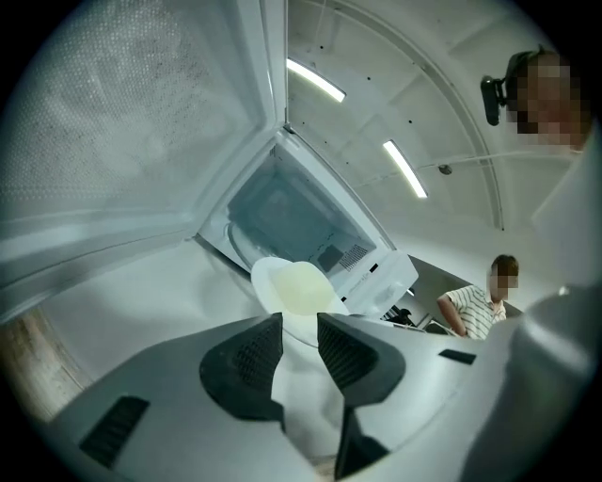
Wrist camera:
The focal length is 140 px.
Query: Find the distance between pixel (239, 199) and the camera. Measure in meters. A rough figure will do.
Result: 0.36 m
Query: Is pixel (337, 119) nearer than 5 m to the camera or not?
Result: yes
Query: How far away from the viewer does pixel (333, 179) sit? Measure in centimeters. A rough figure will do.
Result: 22 cm
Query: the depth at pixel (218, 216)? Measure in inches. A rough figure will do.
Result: 9 in
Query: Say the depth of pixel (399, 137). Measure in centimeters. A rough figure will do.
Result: 219 cm
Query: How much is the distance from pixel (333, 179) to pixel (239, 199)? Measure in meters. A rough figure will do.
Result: 0.26 m
